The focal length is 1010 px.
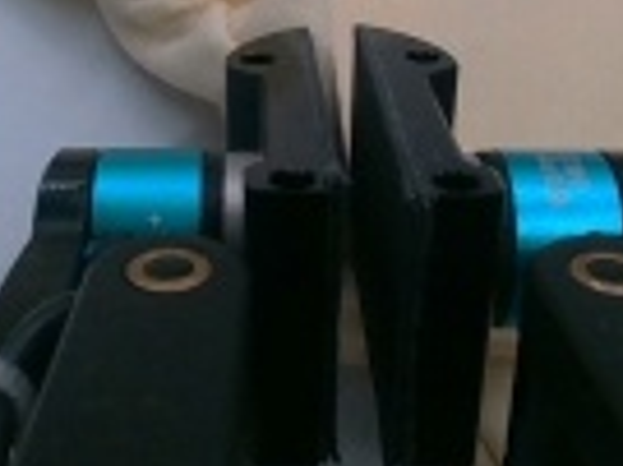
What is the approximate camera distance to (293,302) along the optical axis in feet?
0.27

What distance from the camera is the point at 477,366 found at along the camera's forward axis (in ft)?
0.28

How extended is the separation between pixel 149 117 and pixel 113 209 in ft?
0.08

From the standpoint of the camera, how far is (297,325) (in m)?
0.08

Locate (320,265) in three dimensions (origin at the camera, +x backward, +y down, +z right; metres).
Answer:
(-0.079, 0.002, 0.001)

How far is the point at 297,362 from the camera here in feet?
0.27

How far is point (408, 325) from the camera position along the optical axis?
8.3cm

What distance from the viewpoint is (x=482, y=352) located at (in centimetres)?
8.4

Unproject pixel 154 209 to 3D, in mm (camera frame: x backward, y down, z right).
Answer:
(-84, -2, -13)

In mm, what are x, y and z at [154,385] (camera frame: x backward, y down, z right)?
(-62, 9, -10)

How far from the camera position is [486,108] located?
0.12m

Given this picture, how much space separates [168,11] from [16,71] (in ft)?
0.09

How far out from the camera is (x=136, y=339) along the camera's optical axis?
0.07 m

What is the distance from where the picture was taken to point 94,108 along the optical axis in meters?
0.11
